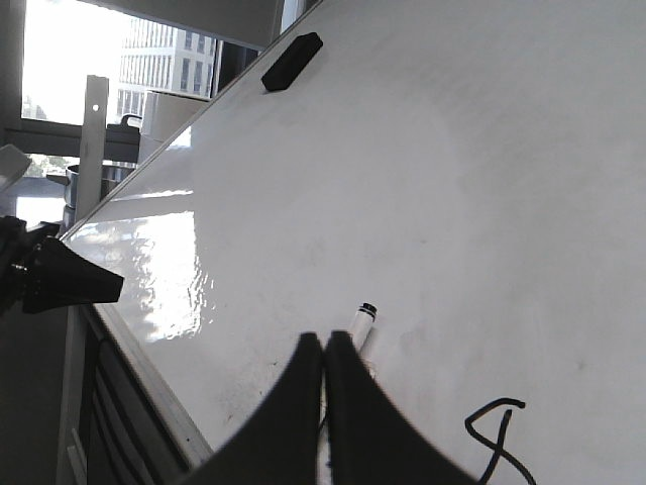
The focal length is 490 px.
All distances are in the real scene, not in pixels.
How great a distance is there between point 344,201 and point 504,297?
0.216 metres

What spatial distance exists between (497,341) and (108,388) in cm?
51.5

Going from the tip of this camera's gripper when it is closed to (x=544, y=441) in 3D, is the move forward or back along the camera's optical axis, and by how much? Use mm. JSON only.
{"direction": "forward", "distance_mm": 169}

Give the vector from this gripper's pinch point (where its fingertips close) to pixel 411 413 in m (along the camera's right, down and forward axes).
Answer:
(0.056, 0.091, 0.220)

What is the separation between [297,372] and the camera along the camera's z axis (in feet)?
0.299

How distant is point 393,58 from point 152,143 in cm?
77.8

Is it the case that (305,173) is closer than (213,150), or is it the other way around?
(305,173)

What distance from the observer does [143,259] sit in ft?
2.214

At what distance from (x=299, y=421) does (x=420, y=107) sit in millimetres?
528

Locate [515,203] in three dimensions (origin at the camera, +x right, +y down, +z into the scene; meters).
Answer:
(0.154, -0.023, 0.406)

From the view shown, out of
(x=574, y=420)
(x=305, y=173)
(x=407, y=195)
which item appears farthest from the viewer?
(x=305, y=173)

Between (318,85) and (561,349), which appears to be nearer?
(561,349)

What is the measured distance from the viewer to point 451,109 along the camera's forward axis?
52.9cm

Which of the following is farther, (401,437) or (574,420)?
(574,420)

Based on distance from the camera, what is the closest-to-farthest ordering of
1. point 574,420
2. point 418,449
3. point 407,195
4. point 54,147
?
1. point 418,449
2. point 574,420
3. point 407,195
4. point 54,147

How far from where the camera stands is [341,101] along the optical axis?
0.670 meters

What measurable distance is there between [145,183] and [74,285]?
1.550 ft

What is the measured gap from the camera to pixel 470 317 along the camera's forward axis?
361 mm

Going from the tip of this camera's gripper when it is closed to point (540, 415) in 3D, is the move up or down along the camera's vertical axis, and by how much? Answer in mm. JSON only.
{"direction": "down", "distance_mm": 77}

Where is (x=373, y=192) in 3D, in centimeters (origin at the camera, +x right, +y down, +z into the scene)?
(4.9, -4.1, 51.1)

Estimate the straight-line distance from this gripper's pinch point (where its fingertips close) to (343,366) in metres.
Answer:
0.025

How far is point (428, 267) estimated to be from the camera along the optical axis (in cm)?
41.1

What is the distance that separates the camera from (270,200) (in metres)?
0.606

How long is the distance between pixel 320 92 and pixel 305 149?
0.420 feet

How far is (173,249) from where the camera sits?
653 mm

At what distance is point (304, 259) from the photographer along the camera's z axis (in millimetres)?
500

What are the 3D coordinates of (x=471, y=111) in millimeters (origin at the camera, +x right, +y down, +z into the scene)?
(148, -123, 509)
